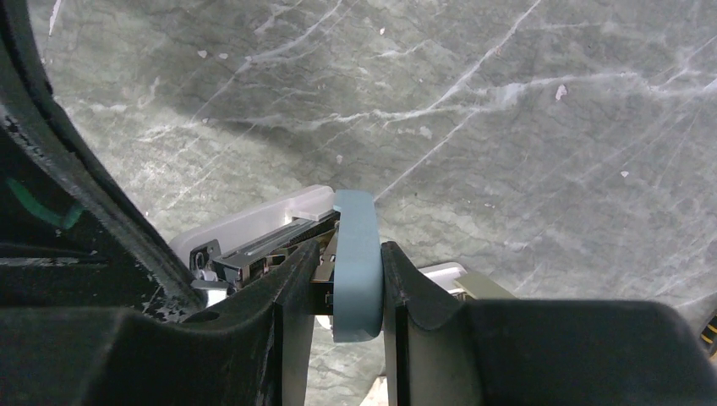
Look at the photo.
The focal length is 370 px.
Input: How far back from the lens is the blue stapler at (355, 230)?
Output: About 14.5 cm.
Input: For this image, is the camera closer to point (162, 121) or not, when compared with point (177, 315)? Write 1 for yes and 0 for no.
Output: 0
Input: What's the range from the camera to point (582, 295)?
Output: The depth is 27.7 cm.
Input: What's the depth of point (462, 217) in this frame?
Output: 24.5 cm from the camera.
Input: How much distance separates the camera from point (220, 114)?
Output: Looks like 20.7 cm.
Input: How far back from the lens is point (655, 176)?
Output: Around 24.9 cm.
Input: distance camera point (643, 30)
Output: I'd estimate 21.5 cm.
